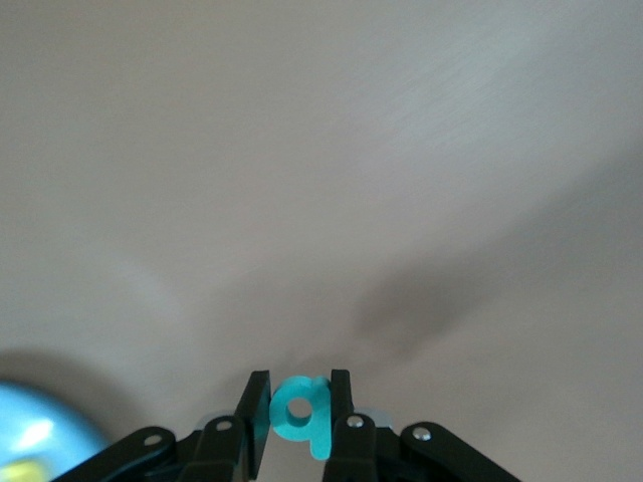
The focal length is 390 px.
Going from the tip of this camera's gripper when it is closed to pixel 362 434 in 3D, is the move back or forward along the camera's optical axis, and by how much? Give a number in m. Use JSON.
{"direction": "back", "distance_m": 0.053}

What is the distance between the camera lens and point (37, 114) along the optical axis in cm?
22.3

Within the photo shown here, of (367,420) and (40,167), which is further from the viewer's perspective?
(40,167)

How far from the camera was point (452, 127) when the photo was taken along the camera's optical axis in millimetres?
198

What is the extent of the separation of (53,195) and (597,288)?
11.97 inches

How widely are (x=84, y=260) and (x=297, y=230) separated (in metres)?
0.13

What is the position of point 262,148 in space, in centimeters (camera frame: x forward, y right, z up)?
(21.0, -3.3, 5.2)

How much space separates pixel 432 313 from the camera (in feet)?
0.68

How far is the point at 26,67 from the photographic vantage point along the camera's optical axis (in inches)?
8.69

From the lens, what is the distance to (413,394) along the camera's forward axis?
0.21m

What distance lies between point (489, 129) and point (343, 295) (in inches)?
4.51

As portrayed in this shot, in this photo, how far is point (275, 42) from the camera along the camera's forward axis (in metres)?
0.20

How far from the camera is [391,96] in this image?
200 mm

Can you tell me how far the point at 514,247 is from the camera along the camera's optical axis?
0.656ft

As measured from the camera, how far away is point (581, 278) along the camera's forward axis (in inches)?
7.79

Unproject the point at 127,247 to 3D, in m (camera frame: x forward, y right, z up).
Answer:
(0.224, -0.114, -0.001)

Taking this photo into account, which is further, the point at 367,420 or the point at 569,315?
the point at 569,315

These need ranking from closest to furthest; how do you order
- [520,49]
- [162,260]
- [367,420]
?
[367,420] → [520,49] → [162,260]

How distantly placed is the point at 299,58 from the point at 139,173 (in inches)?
4.30

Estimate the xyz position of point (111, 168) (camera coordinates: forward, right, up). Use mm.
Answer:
(221, -122, 44)

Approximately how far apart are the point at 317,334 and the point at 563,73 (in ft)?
0.60

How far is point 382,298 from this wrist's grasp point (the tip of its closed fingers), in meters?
0.07

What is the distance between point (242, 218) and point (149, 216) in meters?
0.06

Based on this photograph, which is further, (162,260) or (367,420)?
(162,260)

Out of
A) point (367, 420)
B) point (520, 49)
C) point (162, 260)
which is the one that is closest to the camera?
point (367, 420)

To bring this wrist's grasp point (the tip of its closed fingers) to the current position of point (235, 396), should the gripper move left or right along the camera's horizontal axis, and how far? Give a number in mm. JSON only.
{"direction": "left", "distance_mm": 41}

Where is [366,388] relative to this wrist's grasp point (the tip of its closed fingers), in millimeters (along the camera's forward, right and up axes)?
(52, 33, -17)
